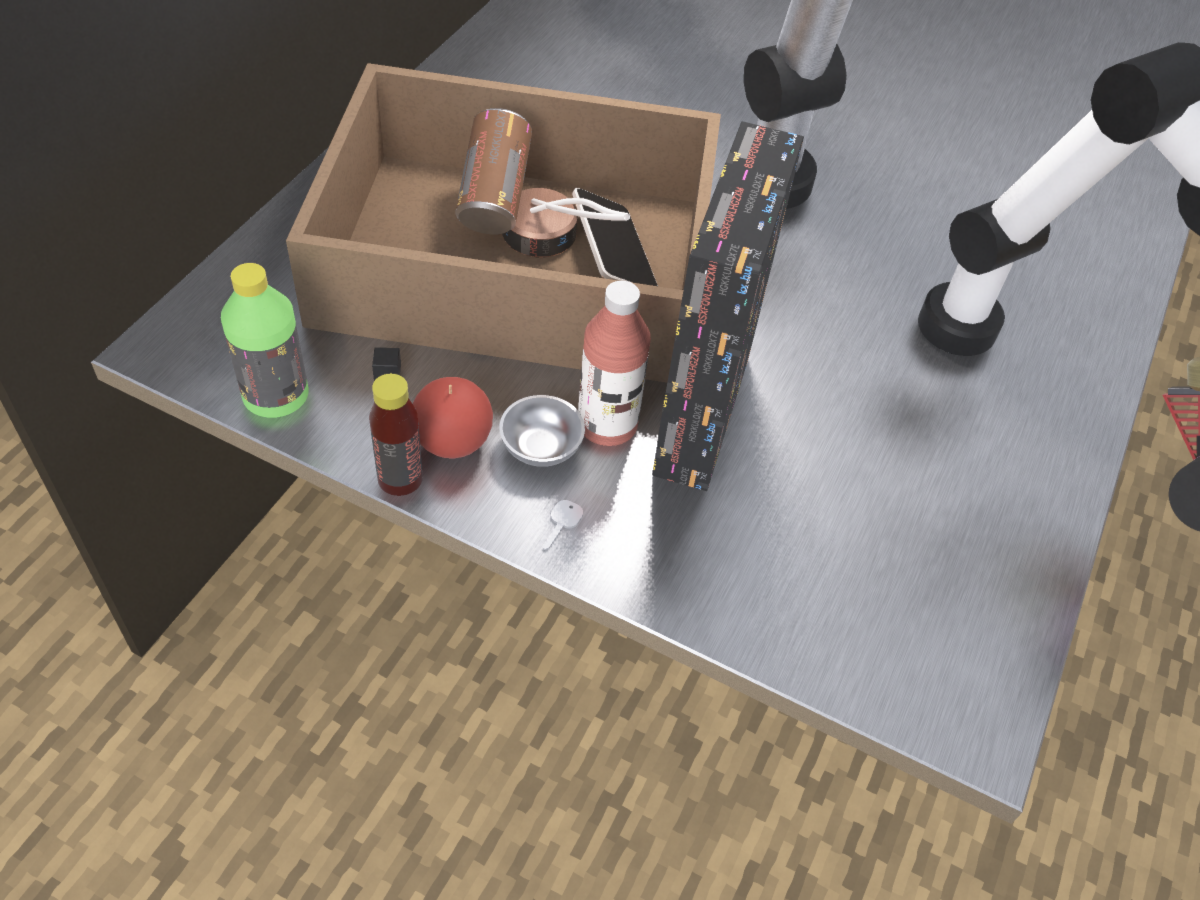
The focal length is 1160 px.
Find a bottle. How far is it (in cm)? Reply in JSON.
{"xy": [264, 344], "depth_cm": 105.8}
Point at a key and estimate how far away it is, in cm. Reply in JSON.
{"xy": [564, 518], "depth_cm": 108.4}
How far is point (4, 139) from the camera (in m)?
1.156
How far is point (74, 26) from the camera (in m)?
1.178
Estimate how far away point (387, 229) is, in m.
1.310
